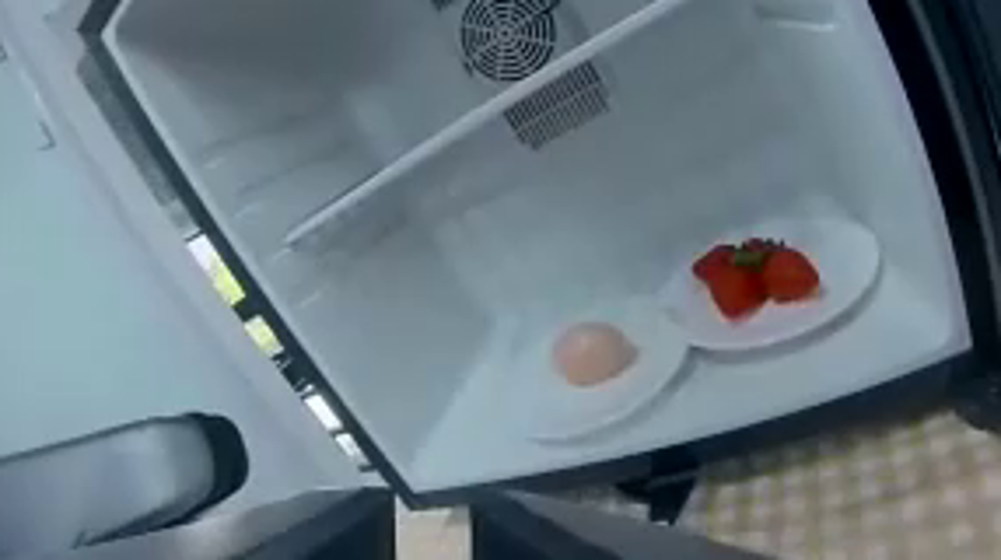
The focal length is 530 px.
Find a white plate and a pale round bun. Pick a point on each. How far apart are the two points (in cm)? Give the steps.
White plate: pixel (554, 411), depth ~ 36.9 cm
Pale round bun: pixel (593, 355), depth ~ 36.1 cm
Offset across the image ~ 5.0 cm
Depth offset = 36.9 - 36.1 = 0.8 cm
Distance = sqrt(offset across the image**2 + depth offset**2) = sqrt(5.0**2 + 0.8**2) = 5.1 cm
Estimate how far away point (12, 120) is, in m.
1.380
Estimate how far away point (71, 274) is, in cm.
138.1
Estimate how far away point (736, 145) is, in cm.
39.7
